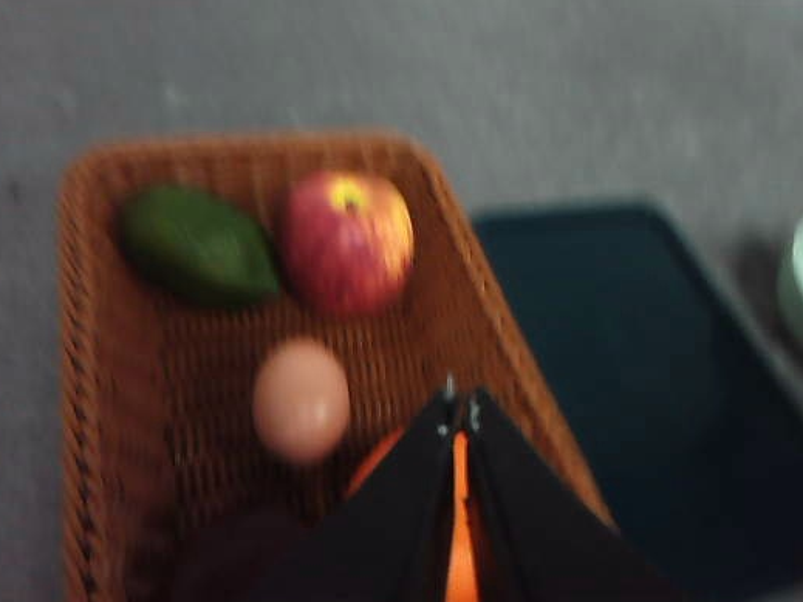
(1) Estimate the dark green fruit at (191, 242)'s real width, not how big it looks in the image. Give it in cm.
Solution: For the dark green fruit at (191, 242), the width is 5.1 centimeters.
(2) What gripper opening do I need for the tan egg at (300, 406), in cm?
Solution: A gripper closing on the tan egg at (300, 406) needs an opening of about 4.2 centimeters.
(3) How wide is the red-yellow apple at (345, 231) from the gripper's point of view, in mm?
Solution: Measured across, the red-yellow apple at (345, 231) comes to 68 millimeters.
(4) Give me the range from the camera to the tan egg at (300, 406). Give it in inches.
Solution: The tan egg at (300, 406) is at a depth of 12.2 inches.
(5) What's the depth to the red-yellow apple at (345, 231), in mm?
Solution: The red-yellow apple at (345, 231) has a depth from the camera of 346 millimeters.
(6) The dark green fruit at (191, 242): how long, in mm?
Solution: In real life, the dark green fruit at (191, 242) is about 85 millimeters long.
